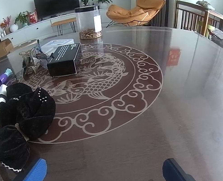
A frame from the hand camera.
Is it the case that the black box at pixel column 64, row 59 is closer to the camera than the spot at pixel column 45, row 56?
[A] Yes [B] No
A
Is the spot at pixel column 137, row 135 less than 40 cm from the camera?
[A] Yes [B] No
A
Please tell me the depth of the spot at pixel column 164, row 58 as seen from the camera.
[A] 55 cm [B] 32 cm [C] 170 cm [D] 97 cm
B
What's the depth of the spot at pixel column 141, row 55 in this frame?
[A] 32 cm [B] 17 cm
A
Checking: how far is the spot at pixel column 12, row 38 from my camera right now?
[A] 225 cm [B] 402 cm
A
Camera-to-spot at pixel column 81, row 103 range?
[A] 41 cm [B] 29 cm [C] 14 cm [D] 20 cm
D
